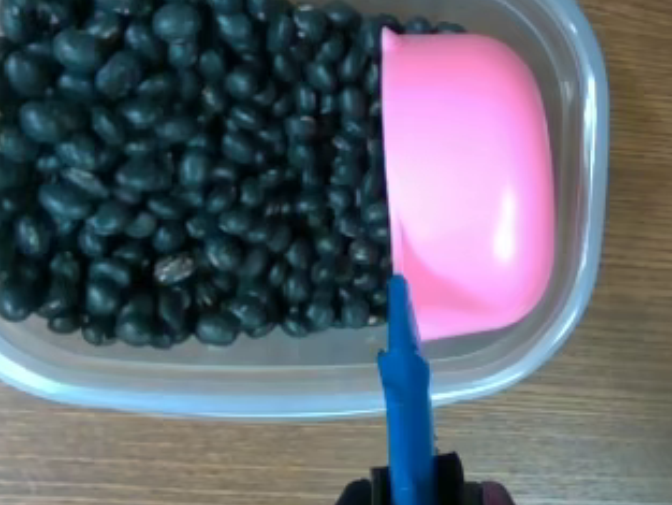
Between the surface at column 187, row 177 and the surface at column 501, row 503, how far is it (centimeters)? approximately 12 cm
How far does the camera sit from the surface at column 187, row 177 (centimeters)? approximately 18 cm
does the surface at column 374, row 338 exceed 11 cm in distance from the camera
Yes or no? yes
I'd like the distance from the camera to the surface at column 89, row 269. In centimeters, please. approximately 18 cm
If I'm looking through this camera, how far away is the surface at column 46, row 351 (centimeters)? approximately 17 cm
